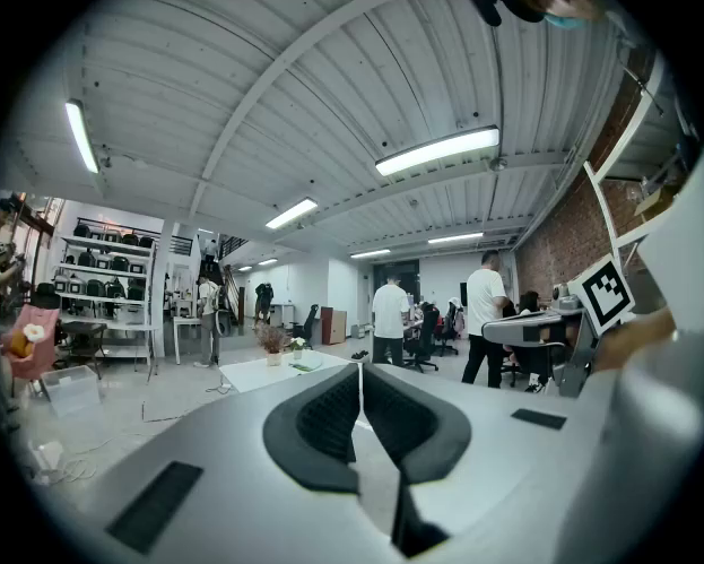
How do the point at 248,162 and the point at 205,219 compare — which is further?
the point at 205,219

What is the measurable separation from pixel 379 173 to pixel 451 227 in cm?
236.2

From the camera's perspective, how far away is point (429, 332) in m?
2.391

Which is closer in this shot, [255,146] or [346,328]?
[255,146]

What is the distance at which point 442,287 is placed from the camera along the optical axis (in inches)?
181.11

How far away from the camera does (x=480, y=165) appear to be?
4.959 ft

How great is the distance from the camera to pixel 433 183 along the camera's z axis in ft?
6.181

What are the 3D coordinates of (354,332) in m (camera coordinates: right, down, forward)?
(0.062, 1.470, 4.790)

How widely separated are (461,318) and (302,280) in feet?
13.353

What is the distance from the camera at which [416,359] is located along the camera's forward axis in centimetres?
247.9

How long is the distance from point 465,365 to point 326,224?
3.849m

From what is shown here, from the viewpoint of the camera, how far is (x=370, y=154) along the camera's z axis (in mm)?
1734

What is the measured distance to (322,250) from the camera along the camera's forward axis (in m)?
4.532

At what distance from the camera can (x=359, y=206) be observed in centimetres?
255.3

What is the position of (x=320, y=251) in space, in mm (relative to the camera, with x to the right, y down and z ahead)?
(-862, -833, 4558)

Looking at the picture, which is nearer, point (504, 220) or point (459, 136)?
point (459, 136)

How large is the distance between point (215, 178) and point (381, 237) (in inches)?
146.54

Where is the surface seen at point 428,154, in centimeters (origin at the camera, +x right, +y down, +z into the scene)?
(69.9, -117.8, 126.6)

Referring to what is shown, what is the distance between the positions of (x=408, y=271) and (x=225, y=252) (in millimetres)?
5799

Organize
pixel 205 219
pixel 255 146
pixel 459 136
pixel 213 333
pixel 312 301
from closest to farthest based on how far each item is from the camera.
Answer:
1. pixel 459 136
2. pixel 255 146
3. pixel 213 333
4. pixel 205 219
5. pixel 312 301

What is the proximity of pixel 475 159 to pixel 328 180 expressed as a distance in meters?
1.972

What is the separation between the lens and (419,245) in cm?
443.4

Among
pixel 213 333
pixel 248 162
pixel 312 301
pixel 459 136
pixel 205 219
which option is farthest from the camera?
pixel 312 301
